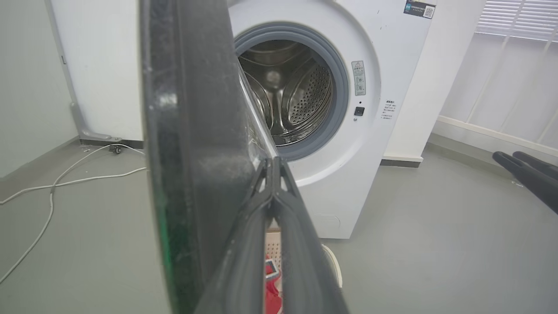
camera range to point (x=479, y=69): 144.1 cm
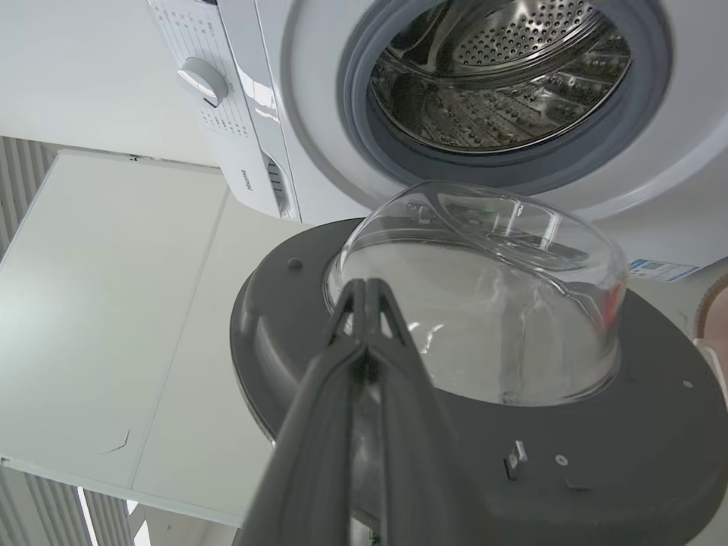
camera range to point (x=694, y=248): 58.2 cm
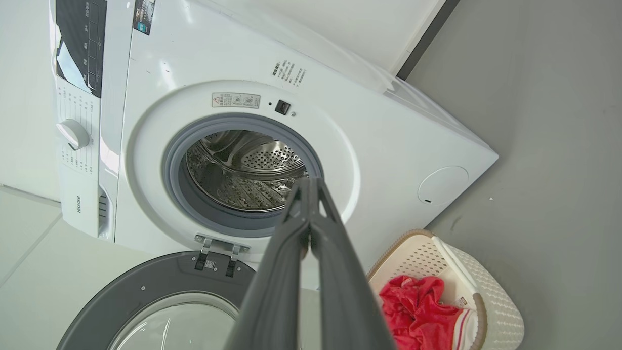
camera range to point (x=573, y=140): 44.6 cm
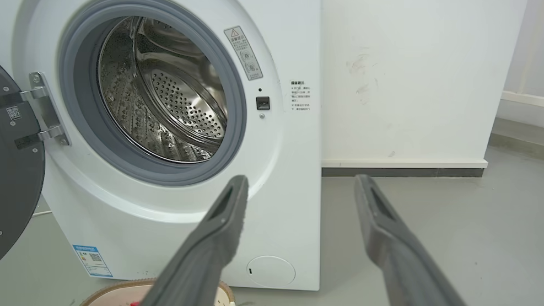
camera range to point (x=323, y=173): 115.9 cm
